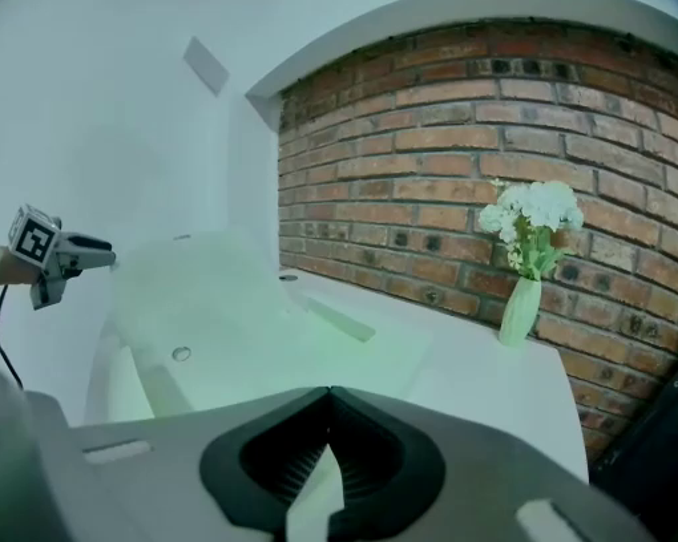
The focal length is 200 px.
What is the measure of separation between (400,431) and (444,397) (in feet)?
0.649

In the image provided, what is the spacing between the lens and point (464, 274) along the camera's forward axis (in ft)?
1.267

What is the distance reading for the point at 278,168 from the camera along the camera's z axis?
0.710m

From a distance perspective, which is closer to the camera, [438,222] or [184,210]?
[438,222]

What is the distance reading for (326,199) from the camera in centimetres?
59.2

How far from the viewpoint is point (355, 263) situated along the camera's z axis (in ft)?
1.848

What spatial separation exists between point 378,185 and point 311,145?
285 mm

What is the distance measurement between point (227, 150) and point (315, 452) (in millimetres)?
798

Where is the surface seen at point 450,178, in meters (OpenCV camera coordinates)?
(0.230, -0.195, 0.375)

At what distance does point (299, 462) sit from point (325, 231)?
58.9cm

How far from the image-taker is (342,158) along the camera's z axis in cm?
53.4

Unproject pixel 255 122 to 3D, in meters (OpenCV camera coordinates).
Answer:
(-0.293, -0.548, 0.617)

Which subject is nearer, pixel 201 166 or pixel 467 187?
pixel 467 187

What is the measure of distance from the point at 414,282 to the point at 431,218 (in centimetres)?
15.1

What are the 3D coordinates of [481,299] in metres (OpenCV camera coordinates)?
(0.299, 0.054, 0.367)

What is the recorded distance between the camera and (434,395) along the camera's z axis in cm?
20.2

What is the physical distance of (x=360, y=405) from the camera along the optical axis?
77mm

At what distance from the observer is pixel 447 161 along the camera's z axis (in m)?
0.371

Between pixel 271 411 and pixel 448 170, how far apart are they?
0.481 m

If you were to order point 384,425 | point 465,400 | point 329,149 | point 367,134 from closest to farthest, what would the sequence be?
point 384,425, point 465,400, point 367,134, point 329,149

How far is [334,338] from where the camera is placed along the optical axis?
30.0cm

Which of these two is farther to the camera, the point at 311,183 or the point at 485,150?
the point at 311,183

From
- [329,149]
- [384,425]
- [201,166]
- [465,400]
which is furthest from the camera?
[201,166]
